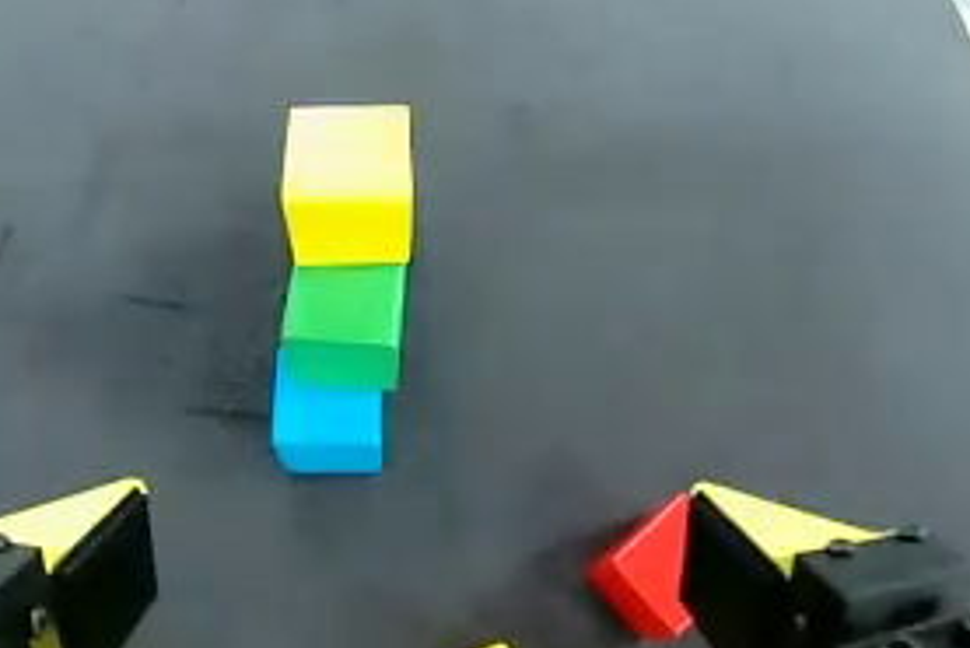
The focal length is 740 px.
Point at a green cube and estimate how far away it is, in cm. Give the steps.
Pixel: (348, 313)
Edges: (344, 267), (344, 387)
Apparent size = 387 - 267 = 120 px
Real size ≈ 3.2 cm
Depth = focal length × real size / apparent size = 740 × 3.2 / 120 = 19.7 cm
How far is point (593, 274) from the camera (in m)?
0.27
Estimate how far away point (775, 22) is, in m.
0.35
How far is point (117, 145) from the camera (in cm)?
29.7
